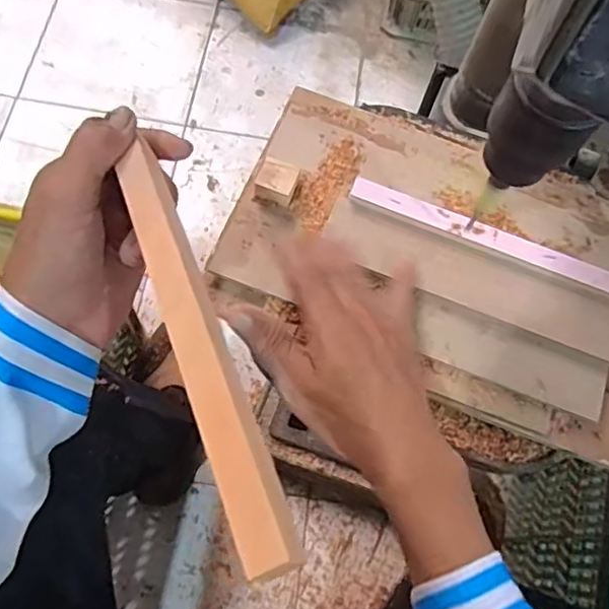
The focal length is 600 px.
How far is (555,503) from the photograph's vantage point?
0.73 meters

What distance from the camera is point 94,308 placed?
12.51 inches

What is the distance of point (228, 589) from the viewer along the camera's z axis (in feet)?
2.60

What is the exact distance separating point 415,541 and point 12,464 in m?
0.21

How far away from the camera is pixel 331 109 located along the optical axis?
0.50 meters

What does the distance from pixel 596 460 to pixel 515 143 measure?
0.24 meters

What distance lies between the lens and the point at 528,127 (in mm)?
293

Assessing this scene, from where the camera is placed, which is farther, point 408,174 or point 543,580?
point 543,580

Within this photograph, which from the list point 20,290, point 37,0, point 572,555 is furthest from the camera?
point 37,0

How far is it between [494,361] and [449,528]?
0.14 metres

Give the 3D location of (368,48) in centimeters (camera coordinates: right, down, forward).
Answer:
(12.6, -49.3, 114.4)

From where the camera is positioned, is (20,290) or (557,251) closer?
(20,290)

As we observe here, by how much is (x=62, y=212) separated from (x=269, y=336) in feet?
0.42

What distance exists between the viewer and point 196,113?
106.8cm

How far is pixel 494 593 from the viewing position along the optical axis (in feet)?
1.02

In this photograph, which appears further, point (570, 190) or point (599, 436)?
point (570, 190)

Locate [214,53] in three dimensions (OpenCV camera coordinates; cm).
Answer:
(-16.5, -46.7, 111.3)

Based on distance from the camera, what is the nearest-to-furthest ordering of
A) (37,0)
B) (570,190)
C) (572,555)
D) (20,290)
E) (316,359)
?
(20,290)
(316,359)
(570,190)
(572,555)
(37,0)

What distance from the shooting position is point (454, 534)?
0.32 metres

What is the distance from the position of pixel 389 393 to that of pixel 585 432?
16.8cm

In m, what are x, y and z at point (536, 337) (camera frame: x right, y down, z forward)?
(0.168, 0.024, 0.430)

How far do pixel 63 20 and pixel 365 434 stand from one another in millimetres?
1080

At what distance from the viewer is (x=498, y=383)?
418 millimetres
